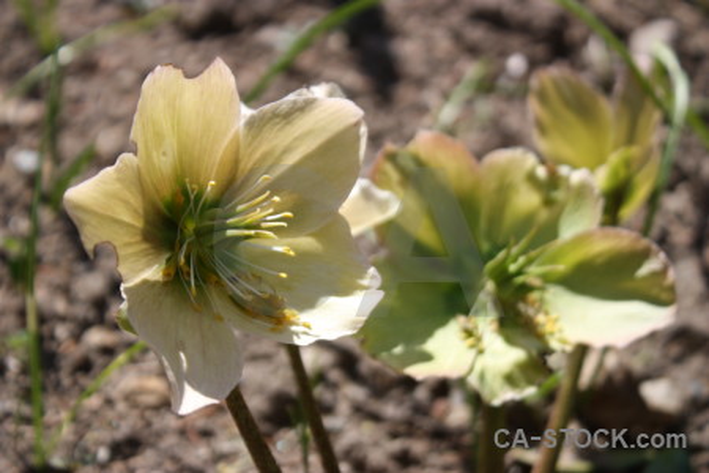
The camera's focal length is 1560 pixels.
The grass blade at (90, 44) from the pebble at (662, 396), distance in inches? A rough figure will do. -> 8
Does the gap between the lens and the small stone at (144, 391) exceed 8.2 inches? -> yes
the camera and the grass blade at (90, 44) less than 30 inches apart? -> yes
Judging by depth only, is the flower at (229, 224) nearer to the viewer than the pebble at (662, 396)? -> yes
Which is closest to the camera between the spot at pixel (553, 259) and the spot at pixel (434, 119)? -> spot at pixel (553, 259)
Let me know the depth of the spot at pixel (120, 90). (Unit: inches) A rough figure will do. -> 18
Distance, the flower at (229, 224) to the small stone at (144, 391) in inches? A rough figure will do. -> 3
